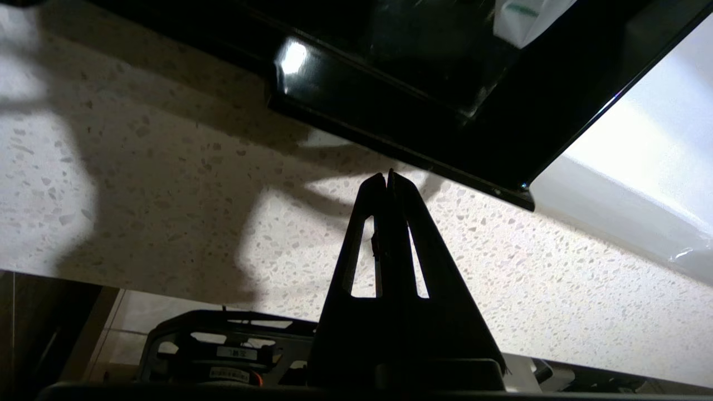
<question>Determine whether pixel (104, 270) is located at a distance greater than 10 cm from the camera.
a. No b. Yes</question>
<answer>b</answer>
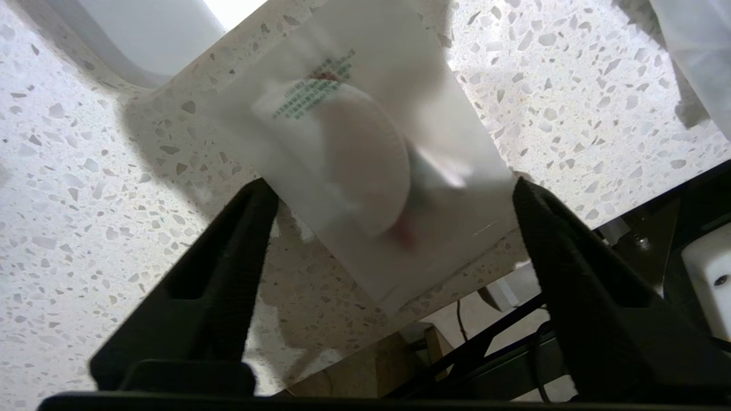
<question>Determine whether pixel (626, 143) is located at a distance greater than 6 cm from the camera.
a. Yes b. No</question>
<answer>a</answer>
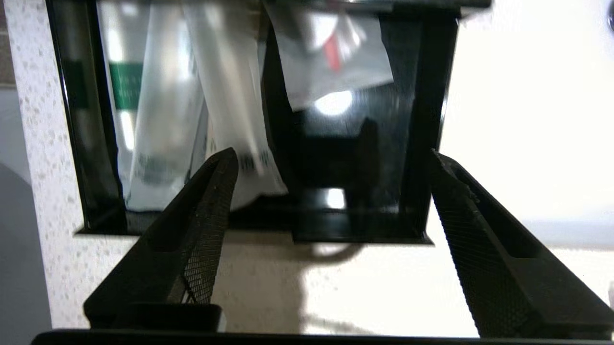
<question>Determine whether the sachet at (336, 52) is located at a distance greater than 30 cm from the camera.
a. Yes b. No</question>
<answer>b</answer>
